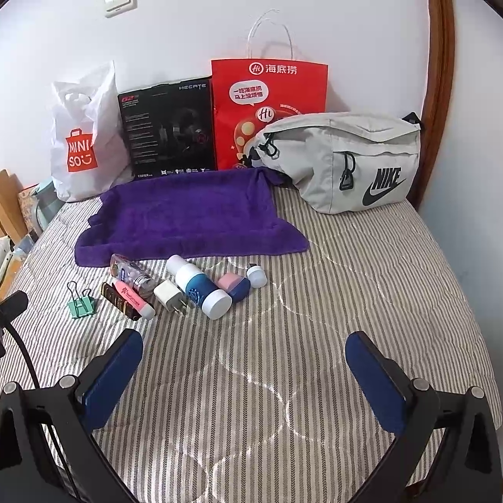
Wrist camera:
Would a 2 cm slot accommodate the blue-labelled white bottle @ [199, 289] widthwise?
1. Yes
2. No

2.

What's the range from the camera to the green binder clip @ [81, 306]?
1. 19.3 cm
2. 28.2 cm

2.

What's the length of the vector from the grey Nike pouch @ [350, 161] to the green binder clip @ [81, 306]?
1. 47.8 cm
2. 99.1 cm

1.

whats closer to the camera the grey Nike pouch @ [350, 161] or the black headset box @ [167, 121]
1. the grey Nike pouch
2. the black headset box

1.

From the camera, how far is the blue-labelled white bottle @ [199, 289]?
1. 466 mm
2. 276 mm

2.

